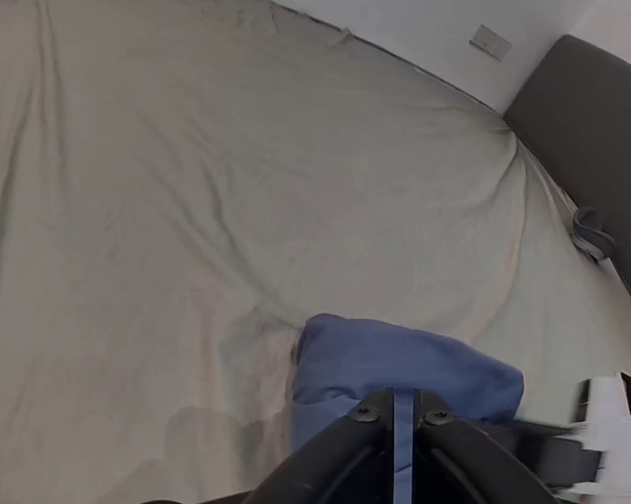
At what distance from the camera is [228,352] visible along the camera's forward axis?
0.26 metres

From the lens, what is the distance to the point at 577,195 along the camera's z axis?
2.686ft

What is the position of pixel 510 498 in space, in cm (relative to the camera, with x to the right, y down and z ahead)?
(3.4, 4.9, 4.6)

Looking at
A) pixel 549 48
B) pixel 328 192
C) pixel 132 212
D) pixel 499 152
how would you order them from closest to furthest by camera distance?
pixel 132 212, pixel 328 192, pixel 499 152, pixel 549 48

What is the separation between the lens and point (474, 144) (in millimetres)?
805

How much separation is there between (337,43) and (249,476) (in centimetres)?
115.2

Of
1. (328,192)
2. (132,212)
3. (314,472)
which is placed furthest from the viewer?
(328,192)

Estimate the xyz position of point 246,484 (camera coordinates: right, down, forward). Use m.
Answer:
(-0.057, 0.156, 0.198)

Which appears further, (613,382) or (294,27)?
(294,27)

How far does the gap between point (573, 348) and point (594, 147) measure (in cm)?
78.1

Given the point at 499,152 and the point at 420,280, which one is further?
the point at 499,152

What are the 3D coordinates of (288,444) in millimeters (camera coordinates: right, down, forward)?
(-27, 139, 226)

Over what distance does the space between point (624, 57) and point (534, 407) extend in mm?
1263

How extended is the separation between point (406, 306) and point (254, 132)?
32.1 cm

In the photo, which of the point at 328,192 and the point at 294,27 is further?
the point at 294,27

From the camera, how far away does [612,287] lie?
58.0 cm

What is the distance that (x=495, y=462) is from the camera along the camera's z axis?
59 millimetres

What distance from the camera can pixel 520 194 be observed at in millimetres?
692

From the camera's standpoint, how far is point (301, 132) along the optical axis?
0.51 m

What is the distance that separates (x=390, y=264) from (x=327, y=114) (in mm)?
345

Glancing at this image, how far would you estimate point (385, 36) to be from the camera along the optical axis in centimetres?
116.8

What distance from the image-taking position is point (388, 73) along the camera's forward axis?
97.0 centimetres

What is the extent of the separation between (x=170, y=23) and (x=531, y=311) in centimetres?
94.6
